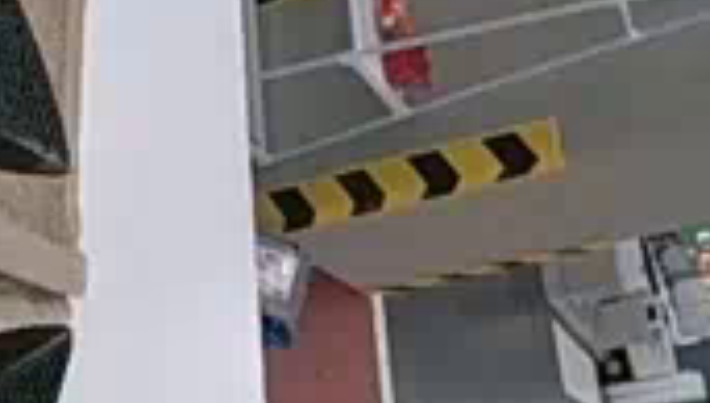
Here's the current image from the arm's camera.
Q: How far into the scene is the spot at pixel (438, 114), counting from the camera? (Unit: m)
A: 2.2
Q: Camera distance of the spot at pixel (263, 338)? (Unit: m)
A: 2.1
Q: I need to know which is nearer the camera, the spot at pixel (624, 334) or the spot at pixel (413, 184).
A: spot at pixel (413, 184)
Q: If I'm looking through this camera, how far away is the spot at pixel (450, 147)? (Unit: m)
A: 2.1
